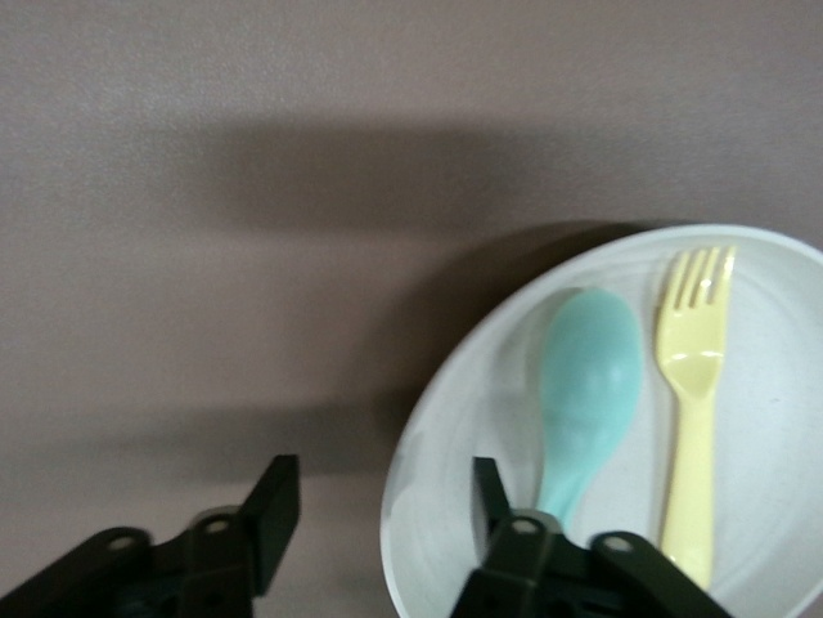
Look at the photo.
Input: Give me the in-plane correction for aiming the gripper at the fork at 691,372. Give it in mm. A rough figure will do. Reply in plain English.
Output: The lateral and vertical move bringing the gripper in line with the fork at 691,372 is 115 mm to the right and 38 mm up.
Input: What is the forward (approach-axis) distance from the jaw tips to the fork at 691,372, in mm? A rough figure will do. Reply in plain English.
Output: To be level with the fork at 691,372, the gripper must still advance 28 mm.
